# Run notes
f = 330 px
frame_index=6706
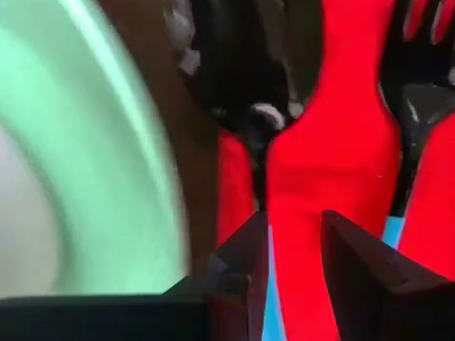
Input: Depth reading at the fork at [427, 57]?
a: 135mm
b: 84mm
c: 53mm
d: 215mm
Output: b
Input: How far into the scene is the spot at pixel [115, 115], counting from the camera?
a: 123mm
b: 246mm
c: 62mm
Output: a
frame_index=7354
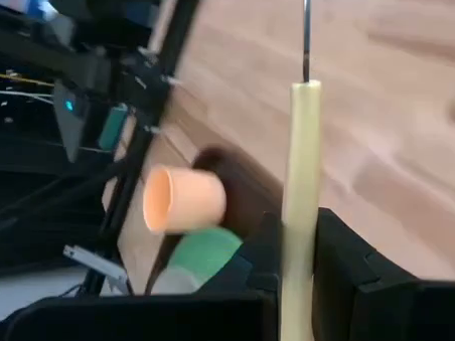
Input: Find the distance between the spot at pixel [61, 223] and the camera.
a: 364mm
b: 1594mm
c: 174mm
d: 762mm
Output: d
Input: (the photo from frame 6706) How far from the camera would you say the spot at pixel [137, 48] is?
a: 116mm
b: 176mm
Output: a
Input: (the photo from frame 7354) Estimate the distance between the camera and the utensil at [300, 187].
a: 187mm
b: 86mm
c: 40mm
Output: b
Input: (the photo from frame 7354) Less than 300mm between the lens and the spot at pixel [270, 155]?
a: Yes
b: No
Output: b
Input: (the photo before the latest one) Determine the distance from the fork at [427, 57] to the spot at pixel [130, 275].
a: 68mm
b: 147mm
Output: b
